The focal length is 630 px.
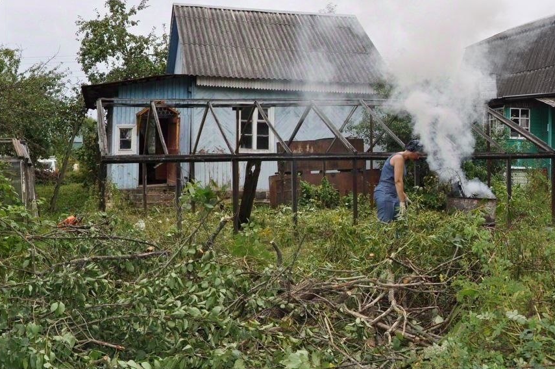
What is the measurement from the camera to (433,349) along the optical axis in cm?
429

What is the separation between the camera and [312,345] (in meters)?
4.61

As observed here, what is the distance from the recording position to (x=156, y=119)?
11233mm

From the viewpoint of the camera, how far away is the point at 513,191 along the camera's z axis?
42.1ft

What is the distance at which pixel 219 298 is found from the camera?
4390mm

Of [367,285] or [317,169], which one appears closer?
[367,285]

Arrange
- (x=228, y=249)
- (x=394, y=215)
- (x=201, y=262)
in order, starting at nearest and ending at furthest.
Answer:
(x=201, y=262)
(x=228, y=249)
(x=394, y=215)

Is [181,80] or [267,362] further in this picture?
[181,80]

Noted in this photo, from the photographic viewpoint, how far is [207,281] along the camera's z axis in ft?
15.0

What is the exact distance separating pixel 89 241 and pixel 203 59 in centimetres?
1340

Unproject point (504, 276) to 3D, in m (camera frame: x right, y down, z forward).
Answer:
(1.72, 0.70, 4.96)

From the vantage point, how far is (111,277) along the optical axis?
199 inches

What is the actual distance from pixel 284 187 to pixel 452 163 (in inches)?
193

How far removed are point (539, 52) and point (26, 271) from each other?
73.1 ft

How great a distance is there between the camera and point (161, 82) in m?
17.4

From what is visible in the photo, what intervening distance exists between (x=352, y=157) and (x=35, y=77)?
44.2ft

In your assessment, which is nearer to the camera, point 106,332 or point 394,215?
point 106,332

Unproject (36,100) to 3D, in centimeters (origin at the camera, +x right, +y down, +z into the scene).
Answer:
(-762, -265, 1936)

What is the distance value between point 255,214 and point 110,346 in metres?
7.67

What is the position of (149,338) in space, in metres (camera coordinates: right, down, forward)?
(-0.83, 0.99, 4.05)

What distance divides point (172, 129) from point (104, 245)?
13.5 m

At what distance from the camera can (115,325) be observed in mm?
4083

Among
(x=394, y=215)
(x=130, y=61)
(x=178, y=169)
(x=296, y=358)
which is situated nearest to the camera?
(x=296, y=358)
